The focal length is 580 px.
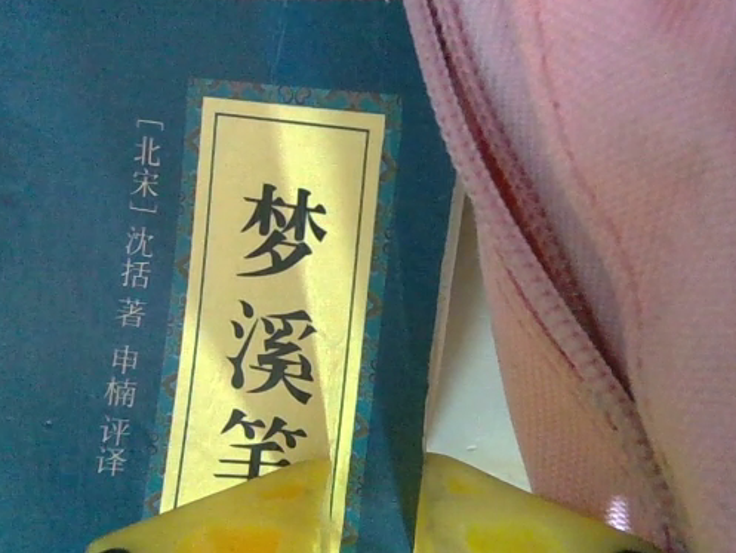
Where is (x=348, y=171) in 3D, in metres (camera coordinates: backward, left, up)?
(-0.082, 0.003, 0.015)

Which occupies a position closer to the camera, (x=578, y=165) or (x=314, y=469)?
(x=578, y=165)

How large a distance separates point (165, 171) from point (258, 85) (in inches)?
0.73

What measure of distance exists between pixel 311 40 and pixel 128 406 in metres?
0.061

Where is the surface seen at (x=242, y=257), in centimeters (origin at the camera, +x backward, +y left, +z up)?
(-8.5, 1.8, 0.3)

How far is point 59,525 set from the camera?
3.73 inches

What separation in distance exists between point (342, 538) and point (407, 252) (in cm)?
4.5

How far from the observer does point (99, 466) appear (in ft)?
0.301

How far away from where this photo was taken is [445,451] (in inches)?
3.64

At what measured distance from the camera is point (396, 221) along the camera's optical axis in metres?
0.082

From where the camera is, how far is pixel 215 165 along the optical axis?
8.3cm

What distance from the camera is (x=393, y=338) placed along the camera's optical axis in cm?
8.4

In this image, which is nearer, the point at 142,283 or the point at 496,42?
the point at 496,42

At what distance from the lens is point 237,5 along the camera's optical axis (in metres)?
0.082

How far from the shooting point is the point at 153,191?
0.085 metres

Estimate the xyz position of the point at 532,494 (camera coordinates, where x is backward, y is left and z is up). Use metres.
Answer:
(-0.077, -0.022, -0.029)

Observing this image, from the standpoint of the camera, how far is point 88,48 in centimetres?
8.3

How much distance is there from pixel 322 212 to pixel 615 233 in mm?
39

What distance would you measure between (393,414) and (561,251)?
0.117 feet

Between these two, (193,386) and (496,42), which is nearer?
(496,42)

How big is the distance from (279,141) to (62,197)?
3.5 cm
